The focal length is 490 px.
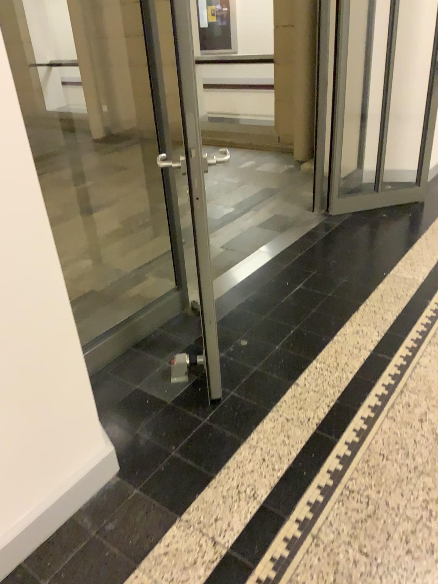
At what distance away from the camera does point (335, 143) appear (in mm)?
3619

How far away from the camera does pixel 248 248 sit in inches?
139

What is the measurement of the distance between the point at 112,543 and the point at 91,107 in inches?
64.4

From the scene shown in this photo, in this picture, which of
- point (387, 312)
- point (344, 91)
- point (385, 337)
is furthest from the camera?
point (344, 91)

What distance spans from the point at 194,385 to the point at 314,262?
1412mm

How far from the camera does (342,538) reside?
61.0 inches

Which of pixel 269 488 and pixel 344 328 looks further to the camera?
pixel 344 328

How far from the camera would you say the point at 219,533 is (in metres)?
1.59

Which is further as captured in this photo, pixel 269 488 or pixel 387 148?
pixel 387 148

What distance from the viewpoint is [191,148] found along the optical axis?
5.08 feet

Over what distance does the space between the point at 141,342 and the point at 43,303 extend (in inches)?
47.8

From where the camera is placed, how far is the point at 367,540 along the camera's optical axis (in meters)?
1.54

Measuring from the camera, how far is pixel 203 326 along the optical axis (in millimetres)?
2209

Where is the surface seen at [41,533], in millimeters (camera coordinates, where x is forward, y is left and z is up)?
(1599, 583, -817)

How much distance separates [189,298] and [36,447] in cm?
140

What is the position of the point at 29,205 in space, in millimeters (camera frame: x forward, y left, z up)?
(1290, 501, 213)

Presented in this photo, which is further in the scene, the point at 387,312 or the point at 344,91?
the point at 344,91

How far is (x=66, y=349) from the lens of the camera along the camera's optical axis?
151cm

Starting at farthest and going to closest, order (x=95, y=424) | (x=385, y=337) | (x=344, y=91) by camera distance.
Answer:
(x=344, y=91)
(x=385, y=337)
(x=95, y=424)

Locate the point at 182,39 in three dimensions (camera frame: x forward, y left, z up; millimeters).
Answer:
(1464, 107, 744)

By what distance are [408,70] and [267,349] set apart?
2.96 meters

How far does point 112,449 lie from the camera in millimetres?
1866

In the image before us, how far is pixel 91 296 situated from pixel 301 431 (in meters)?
1.64
